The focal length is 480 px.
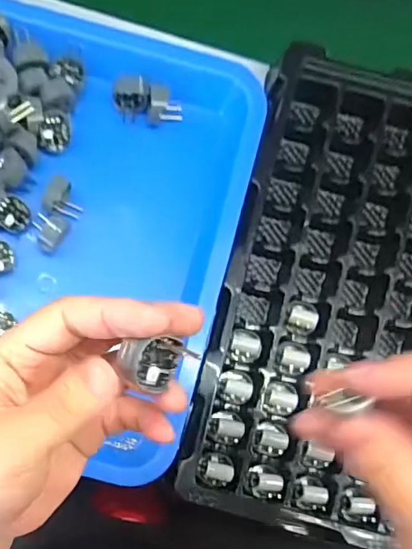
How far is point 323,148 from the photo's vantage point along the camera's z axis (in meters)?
0.433

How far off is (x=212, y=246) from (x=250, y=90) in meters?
0.118

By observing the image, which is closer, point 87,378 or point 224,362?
point 87,378

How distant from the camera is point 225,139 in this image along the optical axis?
0.436 m

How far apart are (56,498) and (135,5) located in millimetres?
1602

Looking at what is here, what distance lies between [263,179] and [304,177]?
42mm

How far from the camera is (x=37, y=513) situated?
224mm

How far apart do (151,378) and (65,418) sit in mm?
42

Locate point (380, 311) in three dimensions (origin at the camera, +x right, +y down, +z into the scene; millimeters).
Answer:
(129, 36, 412)

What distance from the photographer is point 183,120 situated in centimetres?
43.9

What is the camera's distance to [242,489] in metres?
0.354

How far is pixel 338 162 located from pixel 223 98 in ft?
0.359

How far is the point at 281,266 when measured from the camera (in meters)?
0.428

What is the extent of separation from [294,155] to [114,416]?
0.298 meters

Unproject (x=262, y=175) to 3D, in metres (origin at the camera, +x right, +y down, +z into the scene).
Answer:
(0.036, -0.066, 0.409)

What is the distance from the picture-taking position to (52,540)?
38.3 centimetres

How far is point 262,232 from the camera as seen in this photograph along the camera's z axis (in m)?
0.435

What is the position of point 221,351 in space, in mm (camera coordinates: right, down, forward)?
(10, 61, 370)

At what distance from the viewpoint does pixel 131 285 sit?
0.413 metres
